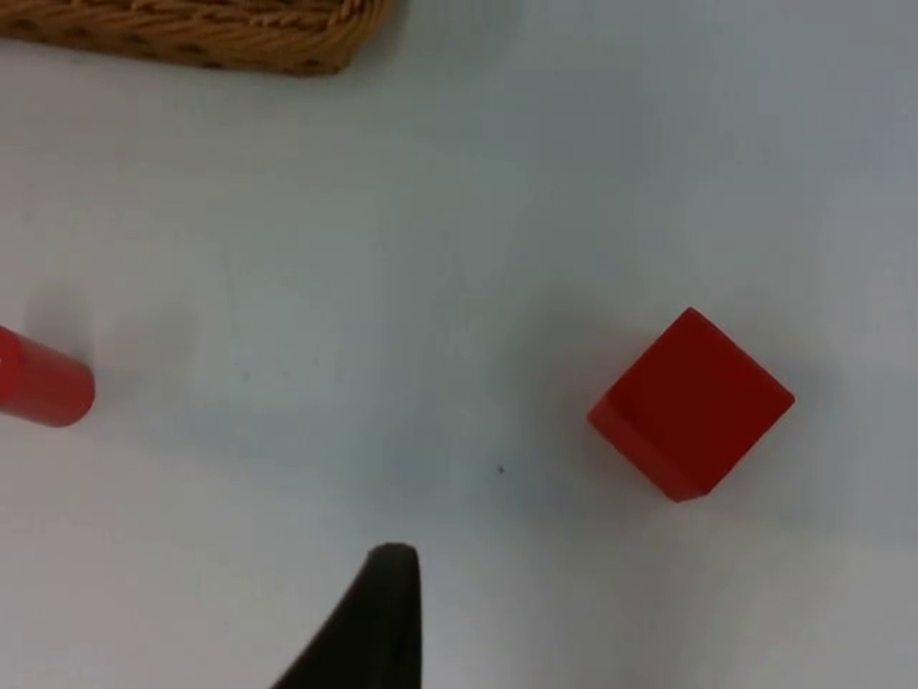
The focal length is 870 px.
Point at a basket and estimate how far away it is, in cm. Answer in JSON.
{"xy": [217, 38], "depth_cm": 35.2}
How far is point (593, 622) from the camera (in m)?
0.34
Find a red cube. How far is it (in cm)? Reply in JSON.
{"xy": [692, 404], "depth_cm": 31.0}
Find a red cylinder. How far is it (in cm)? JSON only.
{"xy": [40, 382], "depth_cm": 32.5}
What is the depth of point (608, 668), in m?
0.34
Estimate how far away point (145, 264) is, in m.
0.38
